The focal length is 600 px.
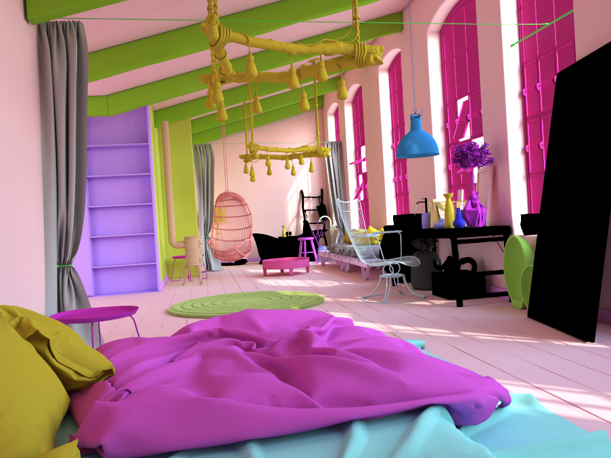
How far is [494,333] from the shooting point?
489 cm

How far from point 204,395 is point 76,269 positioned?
7.59 meters

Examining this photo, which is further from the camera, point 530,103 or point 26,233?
point 530,103

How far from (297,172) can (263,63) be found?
652 cm

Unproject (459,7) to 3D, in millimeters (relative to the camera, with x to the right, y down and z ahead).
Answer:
(1994, -2872, 7782)

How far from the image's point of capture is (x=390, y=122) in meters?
10.7

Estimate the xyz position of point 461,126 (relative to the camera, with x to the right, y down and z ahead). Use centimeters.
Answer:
(205, -135, 789)

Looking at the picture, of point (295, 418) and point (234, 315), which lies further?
point (234, 315)

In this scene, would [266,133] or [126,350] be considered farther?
[266,133]

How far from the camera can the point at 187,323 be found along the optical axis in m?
6.23

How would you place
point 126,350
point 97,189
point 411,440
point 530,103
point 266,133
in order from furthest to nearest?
1. point 266,133
2. point 97,189
3. point 530,103
4. point 126,350
5. point 411,440

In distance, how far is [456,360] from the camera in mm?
4053

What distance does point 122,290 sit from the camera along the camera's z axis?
9.58 metres

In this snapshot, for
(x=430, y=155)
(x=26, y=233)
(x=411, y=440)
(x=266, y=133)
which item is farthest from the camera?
(x=266, y=133)

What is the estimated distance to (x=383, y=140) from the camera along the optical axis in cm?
1069

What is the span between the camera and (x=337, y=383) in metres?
2.33

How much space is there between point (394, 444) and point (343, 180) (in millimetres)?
11643

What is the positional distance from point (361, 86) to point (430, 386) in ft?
35.1

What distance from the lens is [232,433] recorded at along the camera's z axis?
2.08m

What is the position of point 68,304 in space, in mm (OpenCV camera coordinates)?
(-1894, 599, 4784)

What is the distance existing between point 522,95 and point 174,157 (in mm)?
7118

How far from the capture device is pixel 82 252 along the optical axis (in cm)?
922

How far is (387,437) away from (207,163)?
11397mm
